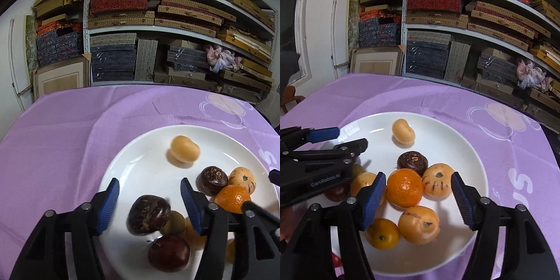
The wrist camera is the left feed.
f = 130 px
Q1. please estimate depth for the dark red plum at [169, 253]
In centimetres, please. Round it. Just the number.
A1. 8

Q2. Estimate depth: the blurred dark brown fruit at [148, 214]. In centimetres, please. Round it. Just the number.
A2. 11

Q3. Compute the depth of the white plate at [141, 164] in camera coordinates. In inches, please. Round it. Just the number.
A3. 7

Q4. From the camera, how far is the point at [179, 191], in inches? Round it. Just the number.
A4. 6

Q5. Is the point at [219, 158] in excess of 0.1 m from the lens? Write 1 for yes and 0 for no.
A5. 1

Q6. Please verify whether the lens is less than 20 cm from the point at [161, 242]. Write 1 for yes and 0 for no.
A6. 1

